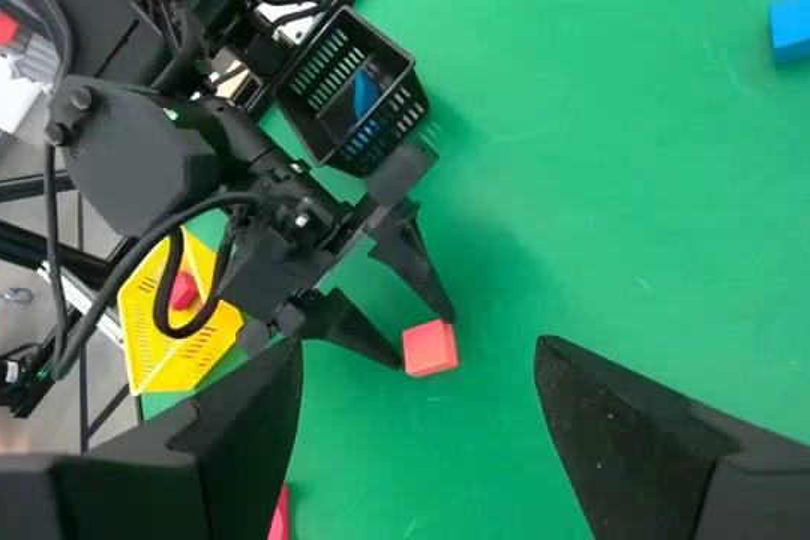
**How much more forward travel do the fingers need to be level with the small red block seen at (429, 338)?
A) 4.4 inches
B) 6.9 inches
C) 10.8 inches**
B) 6.9 inches

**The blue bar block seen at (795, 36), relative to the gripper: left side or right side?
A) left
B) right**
B) right

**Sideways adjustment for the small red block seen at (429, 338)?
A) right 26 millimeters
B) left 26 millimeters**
A) right 26 millimeters

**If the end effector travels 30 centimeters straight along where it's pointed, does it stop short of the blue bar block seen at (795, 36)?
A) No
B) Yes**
A) No

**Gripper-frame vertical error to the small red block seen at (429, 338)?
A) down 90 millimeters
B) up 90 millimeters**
A) down 90 millimeters

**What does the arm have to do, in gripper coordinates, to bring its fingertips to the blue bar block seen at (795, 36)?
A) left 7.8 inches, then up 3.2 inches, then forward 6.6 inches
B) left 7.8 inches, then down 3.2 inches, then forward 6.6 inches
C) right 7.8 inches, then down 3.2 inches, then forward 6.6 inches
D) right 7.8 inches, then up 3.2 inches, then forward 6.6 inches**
D) right 7.8 inches, then up 3.2 inches, then forward 6.6 inches

